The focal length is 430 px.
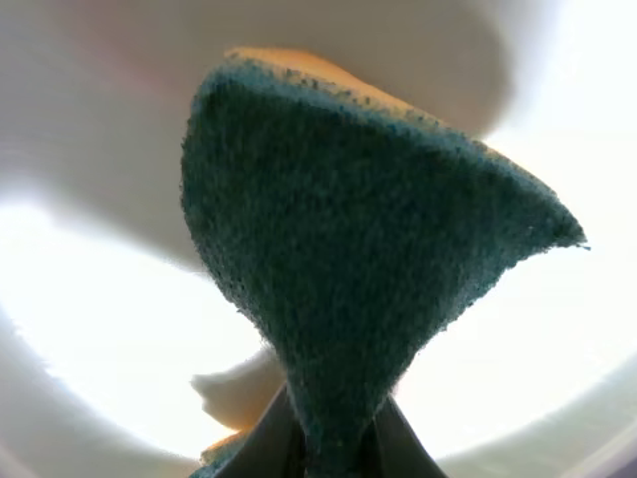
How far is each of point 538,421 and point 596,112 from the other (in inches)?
4.13

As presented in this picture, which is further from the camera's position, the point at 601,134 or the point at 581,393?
the point at 581,393

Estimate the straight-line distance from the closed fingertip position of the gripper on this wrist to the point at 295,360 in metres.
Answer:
0.03

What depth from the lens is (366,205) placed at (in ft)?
0.22

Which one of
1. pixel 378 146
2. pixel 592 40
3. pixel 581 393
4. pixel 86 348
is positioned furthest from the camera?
pixel 581 393

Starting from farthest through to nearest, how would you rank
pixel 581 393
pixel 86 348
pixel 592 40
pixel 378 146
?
pixel 581 393 → pixel 86 348 → pixel 592 40 → pixel 378 146

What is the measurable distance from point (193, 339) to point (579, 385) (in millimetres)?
124

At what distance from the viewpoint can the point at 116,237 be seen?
104 millimetres

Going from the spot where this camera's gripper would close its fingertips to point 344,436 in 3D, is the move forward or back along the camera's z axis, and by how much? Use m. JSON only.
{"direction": "back", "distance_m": 0.024}

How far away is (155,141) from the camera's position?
95mm

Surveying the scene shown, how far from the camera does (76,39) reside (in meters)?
0.08

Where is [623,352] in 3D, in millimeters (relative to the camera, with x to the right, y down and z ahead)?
(98, 36, 134)

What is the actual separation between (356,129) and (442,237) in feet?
0.07

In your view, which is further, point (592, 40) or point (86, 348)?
point (86, 348)

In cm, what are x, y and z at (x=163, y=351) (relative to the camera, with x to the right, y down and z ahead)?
(-4.2, 3.1, 11.9)

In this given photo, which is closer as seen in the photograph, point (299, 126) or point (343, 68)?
point (299, 126)

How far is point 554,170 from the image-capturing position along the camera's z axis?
0.10 metres

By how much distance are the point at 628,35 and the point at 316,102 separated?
71 millimetres

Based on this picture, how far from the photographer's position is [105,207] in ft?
0.33

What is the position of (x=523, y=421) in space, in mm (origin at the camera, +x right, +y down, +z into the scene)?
(70, 62, 144)

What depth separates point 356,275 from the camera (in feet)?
0.23

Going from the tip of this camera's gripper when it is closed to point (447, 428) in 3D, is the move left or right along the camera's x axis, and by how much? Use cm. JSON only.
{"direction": "right", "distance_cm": 4.0}

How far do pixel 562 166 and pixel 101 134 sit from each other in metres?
0.10

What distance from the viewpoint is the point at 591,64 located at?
89 mm

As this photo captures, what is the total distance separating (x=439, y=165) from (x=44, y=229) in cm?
9.0

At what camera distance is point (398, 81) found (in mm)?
92

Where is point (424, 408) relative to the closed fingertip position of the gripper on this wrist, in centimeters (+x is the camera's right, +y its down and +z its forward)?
(3.1, 1.9, 3.8)
